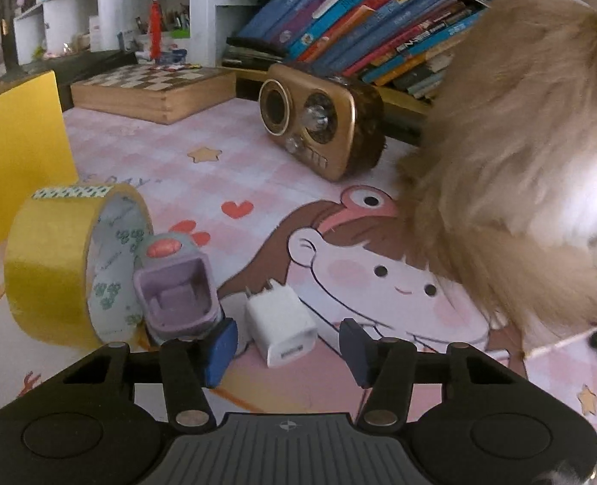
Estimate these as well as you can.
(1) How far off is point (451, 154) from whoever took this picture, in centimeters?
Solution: About 22.2 cm.
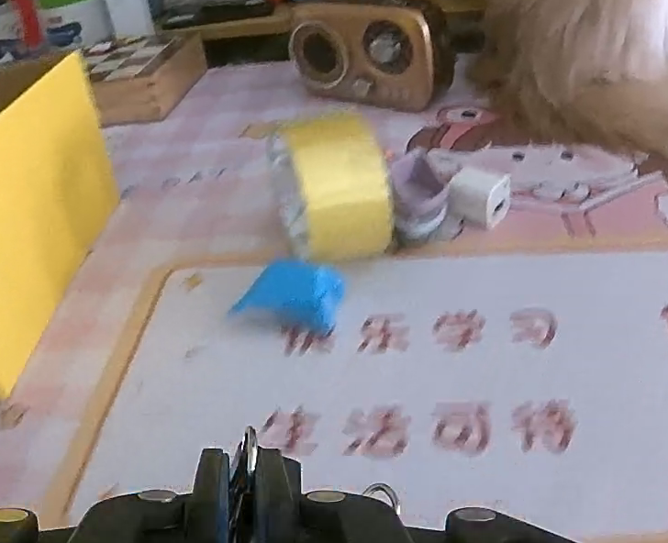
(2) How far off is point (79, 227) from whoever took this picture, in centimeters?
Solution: About 41.2 cm.
